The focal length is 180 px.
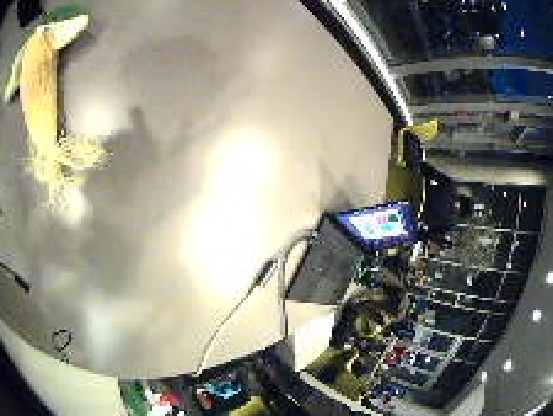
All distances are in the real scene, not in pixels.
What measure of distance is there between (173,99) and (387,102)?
3295 millimetres

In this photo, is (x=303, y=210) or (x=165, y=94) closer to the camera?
(x=165, y=94)

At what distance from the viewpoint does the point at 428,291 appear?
4187mm

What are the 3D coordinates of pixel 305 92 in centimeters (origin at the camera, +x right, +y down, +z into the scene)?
(6.8, -27.8, 38.7)

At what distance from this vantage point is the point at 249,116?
31.5 cm

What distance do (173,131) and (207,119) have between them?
6.0cm

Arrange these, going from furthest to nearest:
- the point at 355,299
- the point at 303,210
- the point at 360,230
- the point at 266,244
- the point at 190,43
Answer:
the point at 355,299, the point at 360,230, the point at 303,210, the point at 266,244, the point at 190,43

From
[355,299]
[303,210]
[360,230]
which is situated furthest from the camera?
[355,299]

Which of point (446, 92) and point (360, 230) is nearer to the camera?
point (360, 230)

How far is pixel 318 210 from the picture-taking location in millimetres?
497

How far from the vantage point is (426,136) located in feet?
5.184

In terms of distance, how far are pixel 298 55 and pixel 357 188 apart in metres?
0.479

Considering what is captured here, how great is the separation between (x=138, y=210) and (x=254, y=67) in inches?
12.59

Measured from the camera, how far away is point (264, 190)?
0.373 metres

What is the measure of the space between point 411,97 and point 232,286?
375.5 cm

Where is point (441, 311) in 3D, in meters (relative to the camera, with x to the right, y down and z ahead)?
(4.884, 3.434, 3.931)

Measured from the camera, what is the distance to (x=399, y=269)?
1327 millimetres

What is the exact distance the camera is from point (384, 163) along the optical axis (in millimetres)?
784

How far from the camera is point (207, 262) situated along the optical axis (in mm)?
320

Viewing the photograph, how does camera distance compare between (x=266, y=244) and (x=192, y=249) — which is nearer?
(x=192, y=249)

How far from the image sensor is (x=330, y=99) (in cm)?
44.9

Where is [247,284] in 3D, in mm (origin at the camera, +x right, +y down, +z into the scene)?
(-64, 164, 385)

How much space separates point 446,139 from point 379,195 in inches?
151.77
